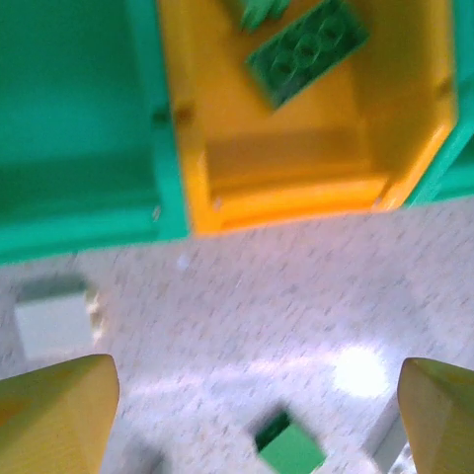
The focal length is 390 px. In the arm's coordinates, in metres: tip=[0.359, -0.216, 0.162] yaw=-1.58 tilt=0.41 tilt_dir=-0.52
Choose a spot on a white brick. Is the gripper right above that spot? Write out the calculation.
White brick: at (52, 318)
Going straight down, the gripper lands at: (209, 263)
Gap right in the image ~ -0.090 m
Gap up in the image ~ -0.026 m
Image right, in the arm's axes = (cos(yaw), sin(yaw)) = (cos(-1.58), sin(-1.58)) = (-0.009, -1.000)
Image up, in the arm's axes = (-sin(yaw), cos(yaw)) = (1.000, -0.009)
Move = gap right * image right + gap up * image up = -0.090 * (-0.009, -1.000) + (-0.026) * (1.000, -0.009) = (-0.025, 0.090) m
New position = tip + move = (0.359, -0.216) + (-0.025, 0.090) = (0.334, -0.126) m
Distance to move = sqrt((-0.025)**2 + 0.090**2) = 0.093 m
Lined up (within 0.02 m)? 0.093 >= 0.02, so no
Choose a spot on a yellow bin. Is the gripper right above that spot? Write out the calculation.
Yellow bin: at (311, 168)
Going straight down, the gripper lands at: (209, 263)
Gap right in the image ~ 0.062 m
Gap up in the image ~ 0.058 m
Image right, in the arm's axes = (cos(yaw), sin(yaw)) = (cos(-1.58), sin(-1.58)) = (-0.009, -1.000)
Image up, in the arm's axes = (-sin(yaw), cos(yaw)) = (1.000, -0.009)
Move = gap right * image right + gap up * image up = 0.062 * (-0.009, -1.000) + 0.058 * (1.000, -0.009) = (0.057, -0.063) m
New position = tip + move = (0.359, -0.216) + (0.057, -0.063) = (0.416, -0.279) m
Distance to move = sqrt(0.057**2 + (-0.063)**2) = 0.085 m
Lined up (within 0.02 m)? 0.085 >= 0.02, so no
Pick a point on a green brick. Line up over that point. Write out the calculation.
Green brick: at (288, 449)
Going straight down, the gripper lands at: (209, 263)
Gap right in the image ~ 0.048 m
Gap up in the image ~ -0.125 m
Image right, in the arm's axes = (cos(yaw), sin(yaw)) = (cos(-1.58), sin(-1.58)) = (-0.009, -1.000)
Image up, in the arm's axes = (-sin(yaw), cos(yaw)) = (1.000, -0.009)
Move = gap right * image right + gap up * image up = 0.048 * (-0.009, -1.000) + (-0.125) * (1.000, -0.009) = (-0.125, -0.047) m
New position = tip + move = (0.359, -0.216) + (-0.125, -0.047) = (0.234, -0.263) m
Distance to move = sqrt((-0.125)**2 + (-0.047)**2) = 0.134 m
Lined up before moving (within 0.02 m)? 0.134 >= 0.02, so no
